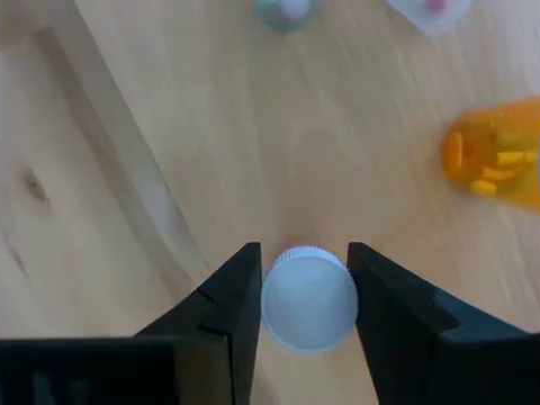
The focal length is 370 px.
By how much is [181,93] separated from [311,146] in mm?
56

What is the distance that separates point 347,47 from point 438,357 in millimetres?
124

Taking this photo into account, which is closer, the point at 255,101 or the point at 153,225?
the point at 255,101

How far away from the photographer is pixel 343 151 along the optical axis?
151mm

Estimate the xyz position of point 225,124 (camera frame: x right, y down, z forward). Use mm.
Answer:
(-18, -32, 148)

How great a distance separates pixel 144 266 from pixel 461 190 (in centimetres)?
16.4

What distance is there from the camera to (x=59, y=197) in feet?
0.639

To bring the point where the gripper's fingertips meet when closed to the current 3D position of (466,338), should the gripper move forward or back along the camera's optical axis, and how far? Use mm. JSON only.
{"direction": "back", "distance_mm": 54}

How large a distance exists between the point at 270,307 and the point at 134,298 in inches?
5.29

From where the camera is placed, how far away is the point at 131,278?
0.202 metres

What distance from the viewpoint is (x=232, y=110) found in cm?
14.7

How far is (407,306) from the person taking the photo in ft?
0.221

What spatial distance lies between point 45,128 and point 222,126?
0.348 ft

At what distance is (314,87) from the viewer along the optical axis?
0.147 metres

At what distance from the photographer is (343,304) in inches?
3.69

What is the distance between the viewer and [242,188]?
152 mm

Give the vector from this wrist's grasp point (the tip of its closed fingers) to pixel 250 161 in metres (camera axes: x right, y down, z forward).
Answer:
(-0.021, -0.035, 0.042)

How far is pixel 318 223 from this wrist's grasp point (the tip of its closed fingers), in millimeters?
47

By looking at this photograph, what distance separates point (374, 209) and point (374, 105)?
44 millimetres

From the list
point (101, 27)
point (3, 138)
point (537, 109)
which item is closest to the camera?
point (537, 109)

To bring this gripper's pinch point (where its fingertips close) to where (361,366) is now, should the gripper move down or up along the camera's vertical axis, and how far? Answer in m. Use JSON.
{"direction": "down", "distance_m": 0.056}

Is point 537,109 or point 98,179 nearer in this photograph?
point 537,109

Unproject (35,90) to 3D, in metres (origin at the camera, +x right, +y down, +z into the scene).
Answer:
(-0.120, -0.057, 0.188)

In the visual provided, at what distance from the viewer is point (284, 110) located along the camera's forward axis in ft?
0.486

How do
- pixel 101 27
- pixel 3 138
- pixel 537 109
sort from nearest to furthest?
pixel 537 109 → pixel 101 27 → pixel 3 138

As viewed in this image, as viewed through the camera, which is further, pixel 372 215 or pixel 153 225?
pixel 153 225

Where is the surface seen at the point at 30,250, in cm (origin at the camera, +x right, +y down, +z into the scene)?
(-12.9, 2.6, 19.8)
